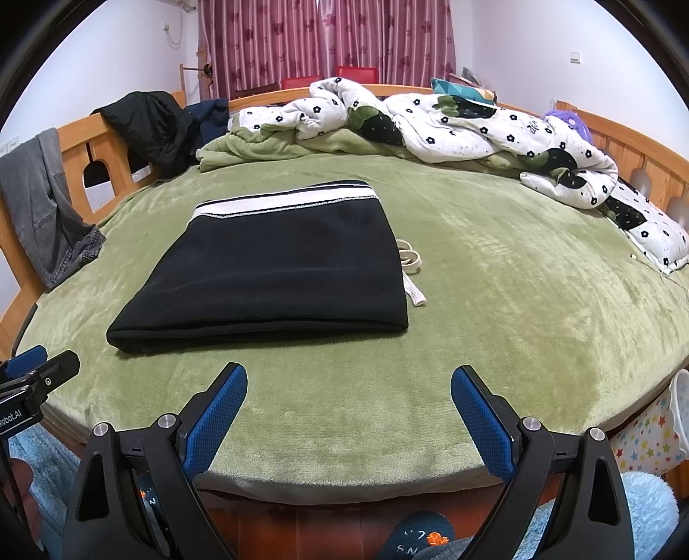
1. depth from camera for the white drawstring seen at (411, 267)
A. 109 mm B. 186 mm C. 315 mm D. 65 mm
C
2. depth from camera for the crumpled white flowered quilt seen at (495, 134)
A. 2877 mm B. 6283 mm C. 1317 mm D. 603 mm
D
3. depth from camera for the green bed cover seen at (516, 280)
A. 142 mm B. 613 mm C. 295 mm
C
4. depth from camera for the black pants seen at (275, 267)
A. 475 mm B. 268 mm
B
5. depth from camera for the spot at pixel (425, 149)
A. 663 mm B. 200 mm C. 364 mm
A
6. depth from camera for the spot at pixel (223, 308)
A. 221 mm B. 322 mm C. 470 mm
A
